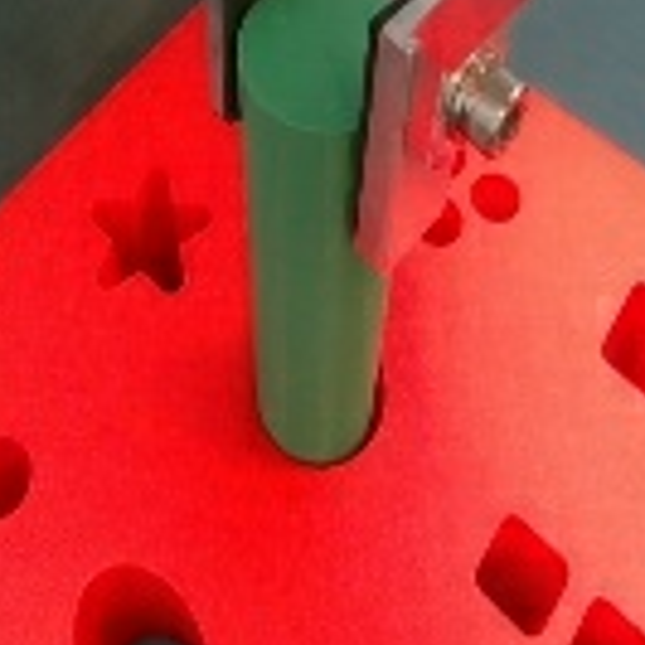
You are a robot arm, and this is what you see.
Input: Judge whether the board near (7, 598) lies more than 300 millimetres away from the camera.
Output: No
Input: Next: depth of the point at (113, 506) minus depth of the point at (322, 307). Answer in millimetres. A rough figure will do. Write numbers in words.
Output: Thirty-nine millimetres
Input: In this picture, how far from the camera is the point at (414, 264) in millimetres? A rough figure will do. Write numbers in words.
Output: Two hundred twenty-seven millimetres
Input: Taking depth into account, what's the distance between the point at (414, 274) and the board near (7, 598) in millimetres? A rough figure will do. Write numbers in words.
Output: One hundred twenty-nine millimetres
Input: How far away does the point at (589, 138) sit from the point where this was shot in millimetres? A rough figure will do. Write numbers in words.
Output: Two hundred forty-nine millimetres
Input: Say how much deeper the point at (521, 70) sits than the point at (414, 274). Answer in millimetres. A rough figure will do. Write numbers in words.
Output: One hundred seven millimetres
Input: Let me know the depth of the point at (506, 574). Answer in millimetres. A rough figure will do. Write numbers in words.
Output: Two hundred ten millimetres
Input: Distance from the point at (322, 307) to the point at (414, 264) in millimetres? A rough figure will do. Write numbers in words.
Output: Seventy-eight millimetres
